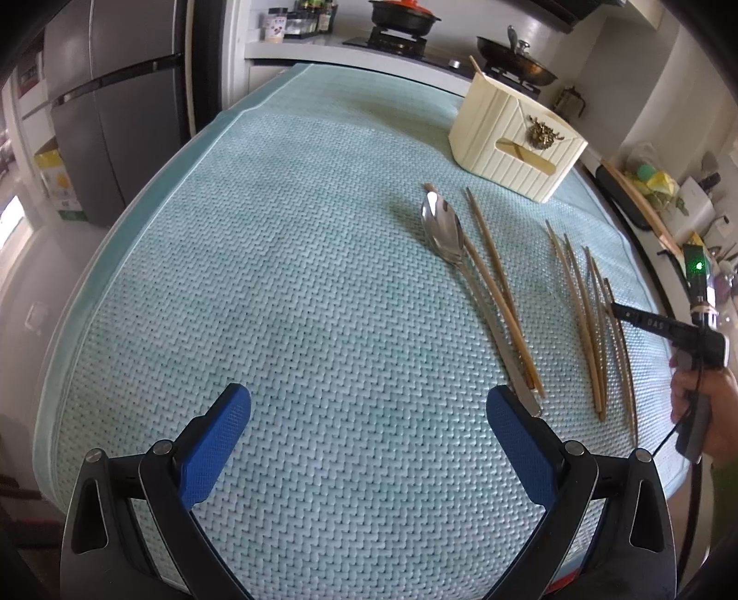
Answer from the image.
- the holder at [516, 138] z-depth: 27.2 cm
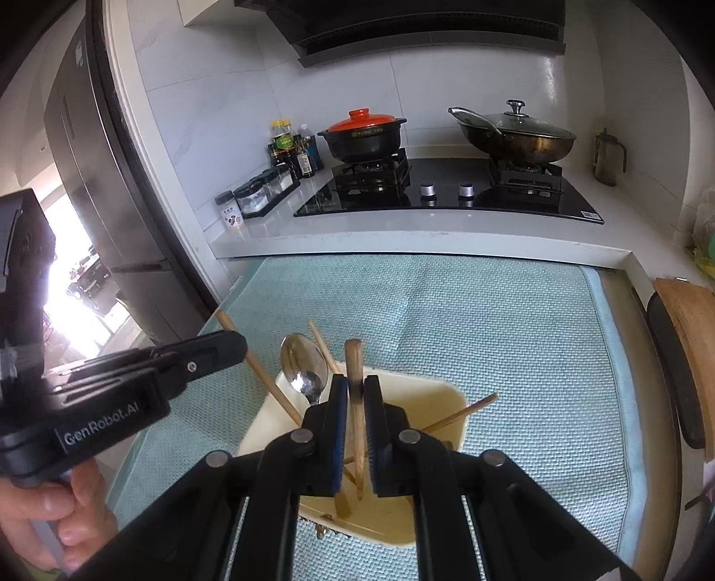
- the cream utensil bin at [411, 381] z-depth: 20.7 cm
